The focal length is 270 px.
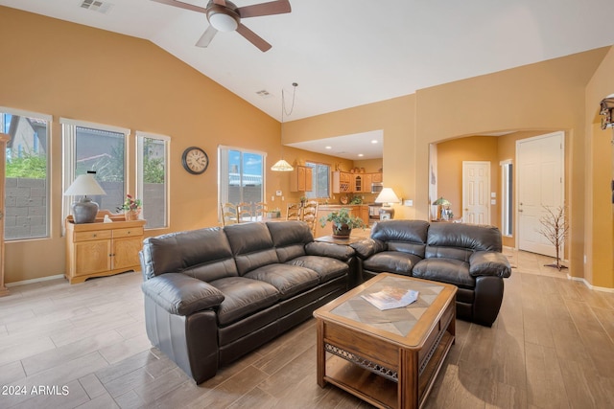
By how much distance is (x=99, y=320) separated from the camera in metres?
2.76

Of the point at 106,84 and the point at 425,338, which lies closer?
the point at 425,338

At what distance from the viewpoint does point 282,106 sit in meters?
6.67

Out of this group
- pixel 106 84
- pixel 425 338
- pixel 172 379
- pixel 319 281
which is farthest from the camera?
pixel 106 84

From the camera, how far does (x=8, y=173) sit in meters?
3.79

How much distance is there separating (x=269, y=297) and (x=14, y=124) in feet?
14.9

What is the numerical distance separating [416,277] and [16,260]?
5373mm

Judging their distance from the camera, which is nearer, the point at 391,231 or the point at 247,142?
the point at 391,231

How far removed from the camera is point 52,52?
3.98 meters

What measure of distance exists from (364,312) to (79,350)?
7.74 ft

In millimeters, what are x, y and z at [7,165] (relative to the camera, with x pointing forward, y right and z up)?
(3783, -4194, 550)

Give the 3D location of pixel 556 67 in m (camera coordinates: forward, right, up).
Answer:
(3.93, 3.63, 1.99)

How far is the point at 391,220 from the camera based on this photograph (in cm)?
404

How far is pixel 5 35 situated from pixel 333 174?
7.73m

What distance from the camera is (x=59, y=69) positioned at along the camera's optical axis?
4.05 metres

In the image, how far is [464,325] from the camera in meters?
2.68

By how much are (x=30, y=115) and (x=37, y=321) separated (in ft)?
9.71

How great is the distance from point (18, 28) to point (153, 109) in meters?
1.86

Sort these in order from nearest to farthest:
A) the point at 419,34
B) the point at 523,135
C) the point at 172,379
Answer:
the point at 172,379, the point at 419,34, the point at 523,135

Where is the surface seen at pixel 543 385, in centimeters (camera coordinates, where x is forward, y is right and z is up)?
(182, 159, -122)

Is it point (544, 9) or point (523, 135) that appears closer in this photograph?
point (544, 9)

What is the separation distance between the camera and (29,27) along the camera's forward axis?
3.81m

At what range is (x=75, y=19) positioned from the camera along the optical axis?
13.5 ft
